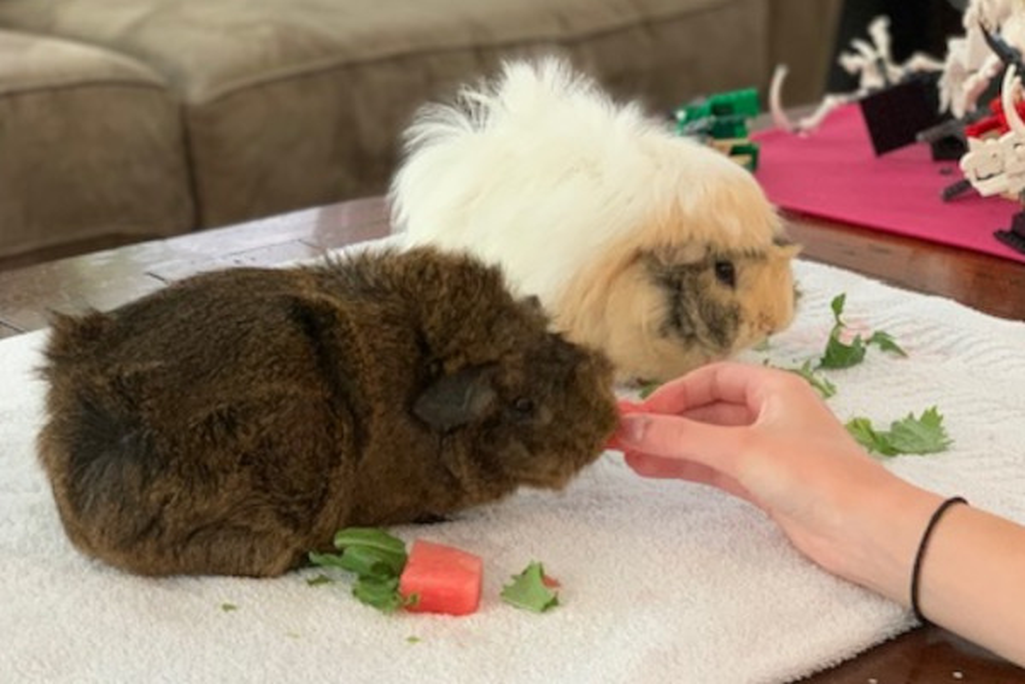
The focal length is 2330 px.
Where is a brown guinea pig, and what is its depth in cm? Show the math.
Location: (306, 407)
Opposite edges: (40, 448), (609, 366)
Apparent span = sqrt((609 - 40)^2 + (448 - 366)^2) = 575 px
Actual span ≈ 23.2 cm
Distance from the camera = focal length * actual span / apparent span = 2330 * 23.2 / 575 = 94.0 cm
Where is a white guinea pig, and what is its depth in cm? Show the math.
Location: (598, 219)
Opposite edges: (414, 120), (790, 318)
Apparent span = sqrt((790 - 414)^2 + (318 - 120)^2) = 425 px
Actual span ≈ 20.6 cm
Distance from the camera = focal length * actual span / apparent span = 2330 * 20.6 / 425 = 112.9 cm
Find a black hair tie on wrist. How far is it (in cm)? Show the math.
Location: (923, 554)
Opposite edges: (914, 616), (952, 496)
Apparent span = sqrt((952 - 914)^2 + (616 - 496)^2) = 126 px
Actual span ≈ 4.9 cm
Distance from the camera = focal length * actual span / apparent span = 2330 * 4.9 / 126 = 90.6 cm
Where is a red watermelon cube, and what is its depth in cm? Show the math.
Location: (441, 578)
Opposite edges: (405, 568), (479, 590)
Apparent span = sqrt((479 - 405)^2 + (590 - 568)^2) = 77 px
Actual span ≈ 3.1 cm
Distance from the camera = focal length * actual span / apparent span = 2330 * 3.1 / 77 = 93.8 cm
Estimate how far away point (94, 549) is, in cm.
94.3
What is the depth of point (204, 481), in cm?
91.7
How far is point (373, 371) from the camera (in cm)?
94.4
